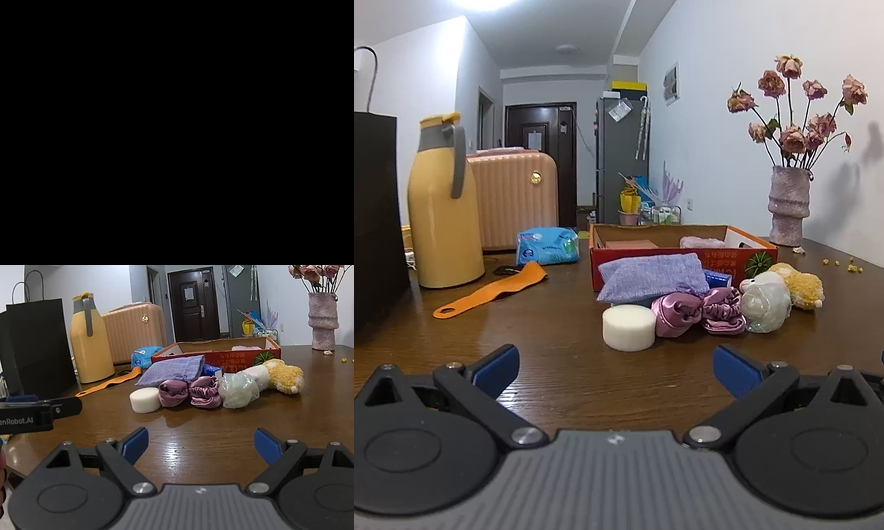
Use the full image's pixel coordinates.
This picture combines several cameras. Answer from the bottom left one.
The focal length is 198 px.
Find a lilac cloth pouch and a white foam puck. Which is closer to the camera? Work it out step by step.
Lilac cloth pouch: at (172, 369), depth ≈ 39.5 cm
White foam puck: at (144, 399), depth ≈ 35.3 cm
Comparison: 35.3 < 39.5
Closer: white foam puck
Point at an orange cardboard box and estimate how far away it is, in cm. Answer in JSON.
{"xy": [219, 358], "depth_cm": 47.1}
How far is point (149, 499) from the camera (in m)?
0.05
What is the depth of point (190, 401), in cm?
38.9
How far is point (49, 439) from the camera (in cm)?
28.2
